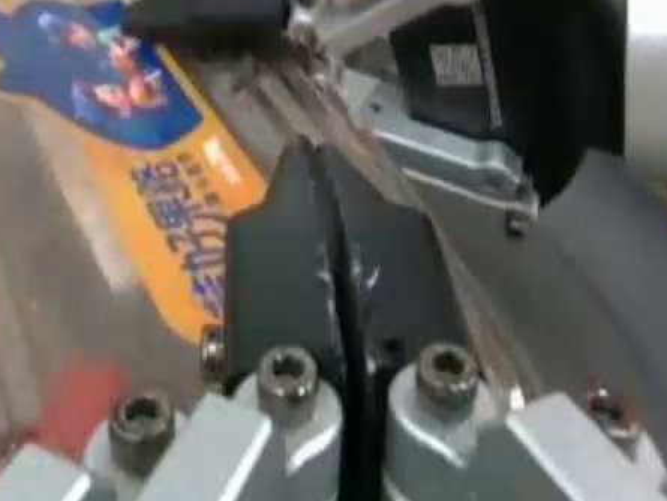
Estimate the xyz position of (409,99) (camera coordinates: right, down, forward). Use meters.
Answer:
(0.017, -0.025, 0.165)

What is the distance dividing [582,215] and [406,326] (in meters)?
0.206

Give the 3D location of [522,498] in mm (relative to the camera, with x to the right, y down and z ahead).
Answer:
(20, 20, 84)

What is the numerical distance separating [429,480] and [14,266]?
119mm

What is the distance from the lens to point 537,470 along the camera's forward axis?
3.20 inches

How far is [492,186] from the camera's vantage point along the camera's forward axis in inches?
6.54

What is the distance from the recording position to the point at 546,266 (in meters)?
0.260

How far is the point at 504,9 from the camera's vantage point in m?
0.141

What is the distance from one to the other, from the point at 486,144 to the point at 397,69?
2.3 cm

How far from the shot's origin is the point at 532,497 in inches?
3.24

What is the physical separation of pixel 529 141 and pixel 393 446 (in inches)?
3.34

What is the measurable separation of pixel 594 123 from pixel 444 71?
1.24 inches

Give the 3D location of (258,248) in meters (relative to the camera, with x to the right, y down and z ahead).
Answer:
(-0.012, 0.000, 0.117)

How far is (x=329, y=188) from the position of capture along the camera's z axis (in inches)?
5.22

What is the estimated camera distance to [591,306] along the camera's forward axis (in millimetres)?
257

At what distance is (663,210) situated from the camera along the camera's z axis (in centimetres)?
32.4

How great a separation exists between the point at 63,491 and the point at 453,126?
111 mm

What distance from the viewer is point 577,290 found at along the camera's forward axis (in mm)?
259
